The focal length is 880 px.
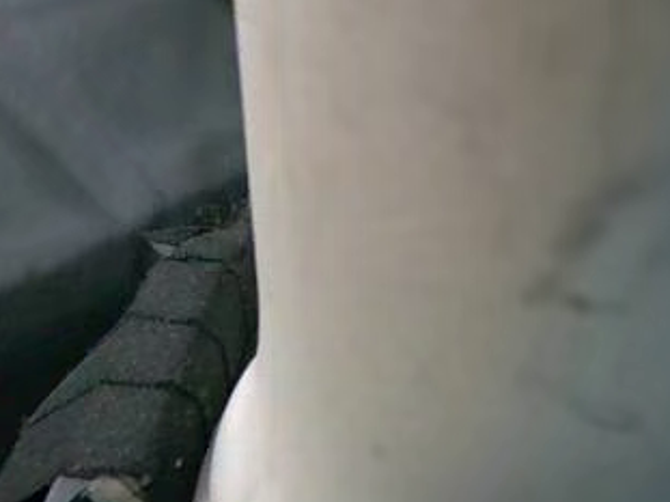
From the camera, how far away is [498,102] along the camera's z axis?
0.152ft

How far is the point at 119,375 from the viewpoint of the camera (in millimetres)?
71

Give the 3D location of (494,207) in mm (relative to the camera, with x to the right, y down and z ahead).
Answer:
(9, -2, 49)

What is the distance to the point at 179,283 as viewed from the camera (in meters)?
0.08

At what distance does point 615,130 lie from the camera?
4.6 cm

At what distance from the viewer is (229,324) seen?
0.08 meters

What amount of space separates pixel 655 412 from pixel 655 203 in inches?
0.55

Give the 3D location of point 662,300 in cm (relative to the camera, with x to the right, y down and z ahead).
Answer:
(1.9, 0.3, 5.0)

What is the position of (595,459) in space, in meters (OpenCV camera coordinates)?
(0.016, 0.013, 0.055)

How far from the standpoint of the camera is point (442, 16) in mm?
45

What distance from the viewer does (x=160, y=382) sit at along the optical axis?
0.07m

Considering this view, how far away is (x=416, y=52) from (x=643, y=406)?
0.03m

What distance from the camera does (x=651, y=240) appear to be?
0.159 ft

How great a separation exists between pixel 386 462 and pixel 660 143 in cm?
2.6

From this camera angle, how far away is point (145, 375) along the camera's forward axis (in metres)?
0.07
